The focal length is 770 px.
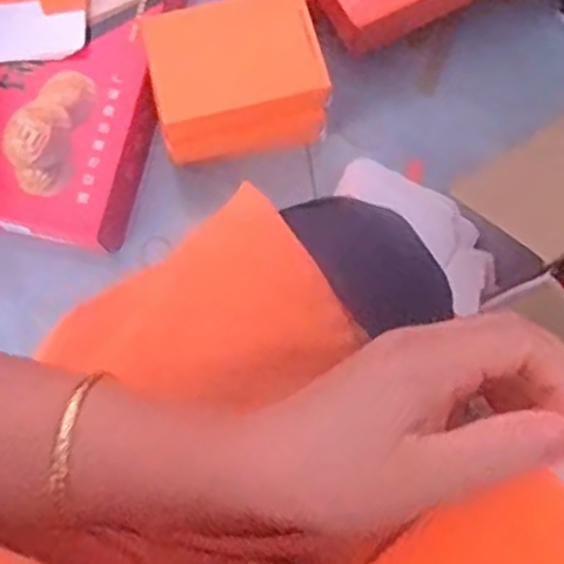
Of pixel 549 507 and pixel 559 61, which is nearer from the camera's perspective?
pixel 549 507

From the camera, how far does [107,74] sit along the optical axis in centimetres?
81.8

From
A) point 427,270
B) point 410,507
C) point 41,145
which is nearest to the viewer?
point 410,507

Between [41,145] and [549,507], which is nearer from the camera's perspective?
[549,507]

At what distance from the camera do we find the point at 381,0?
0.776m

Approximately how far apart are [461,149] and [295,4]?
30.5cm

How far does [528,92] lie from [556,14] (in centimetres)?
9.1

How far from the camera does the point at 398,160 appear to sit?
92.6 cm

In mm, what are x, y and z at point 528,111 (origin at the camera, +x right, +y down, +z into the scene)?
(285, -201, 901)

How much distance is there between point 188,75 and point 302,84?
11.2cm

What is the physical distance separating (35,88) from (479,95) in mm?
509

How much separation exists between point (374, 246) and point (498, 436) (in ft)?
0.646

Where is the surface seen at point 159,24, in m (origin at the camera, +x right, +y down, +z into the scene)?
(-0.122, -0.258, 0.735)

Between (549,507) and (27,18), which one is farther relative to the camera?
(27,18)

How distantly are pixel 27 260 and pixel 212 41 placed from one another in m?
0.363

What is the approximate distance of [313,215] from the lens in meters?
0.482

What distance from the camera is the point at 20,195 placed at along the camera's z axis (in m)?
0.795

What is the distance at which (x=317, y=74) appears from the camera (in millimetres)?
729

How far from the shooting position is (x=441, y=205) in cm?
85.8

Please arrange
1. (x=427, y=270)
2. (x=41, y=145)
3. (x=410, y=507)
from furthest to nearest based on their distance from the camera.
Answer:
(x=41, y=145) → (x=427, y=270) → (x=410, y=507)

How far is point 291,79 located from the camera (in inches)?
28.78

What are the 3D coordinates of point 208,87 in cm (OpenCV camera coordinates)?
(-7.2, -19.2, 73.6)

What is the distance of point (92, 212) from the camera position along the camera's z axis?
791mm
